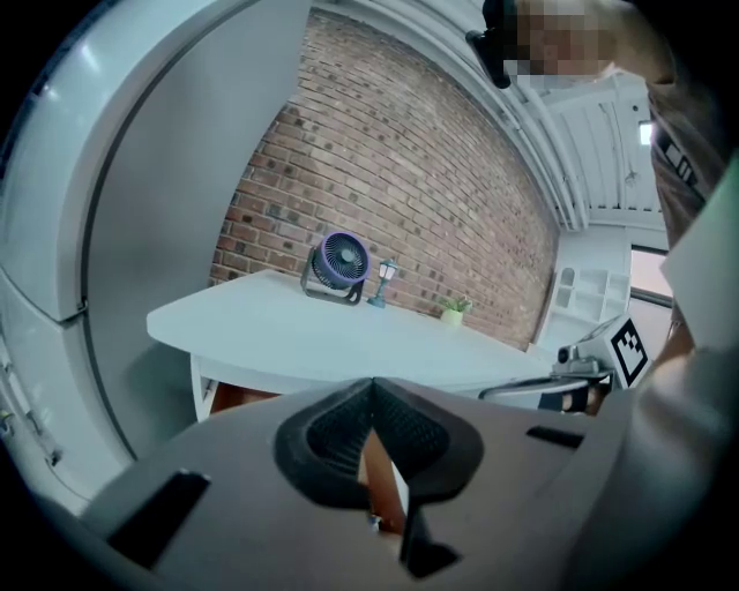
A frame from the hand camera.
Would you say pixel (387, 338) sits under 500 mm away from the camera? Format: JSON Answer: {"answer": true}
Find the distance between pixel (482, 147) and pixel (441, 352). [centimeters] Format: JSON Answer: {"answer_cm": 146.5}
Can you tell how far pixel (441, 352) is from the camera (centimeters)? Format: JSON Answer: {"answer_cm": 33.2}
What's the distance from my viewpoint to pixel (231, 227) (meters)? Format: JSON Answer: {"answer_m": 0.537}
